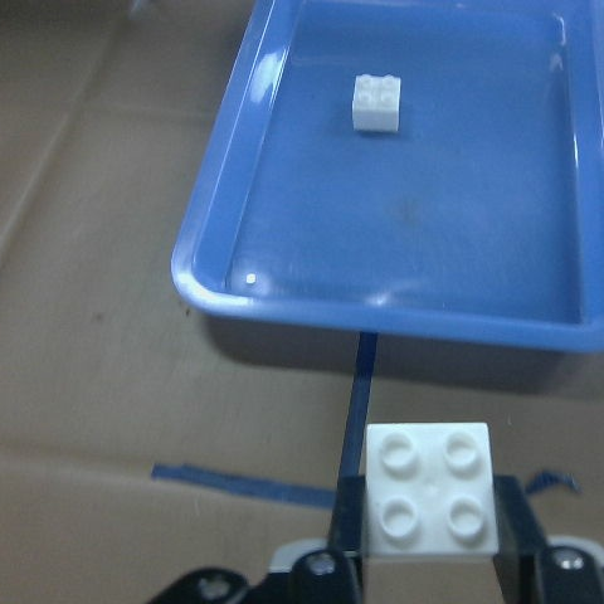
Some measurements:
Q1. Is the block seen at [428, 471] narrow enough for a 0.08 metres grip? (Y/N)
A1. Y

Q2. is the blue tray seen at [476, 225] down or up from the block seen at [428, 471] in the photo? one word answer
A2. up

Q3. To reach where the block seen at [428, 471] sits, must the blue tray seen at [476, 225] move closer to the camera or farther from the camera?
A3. closer

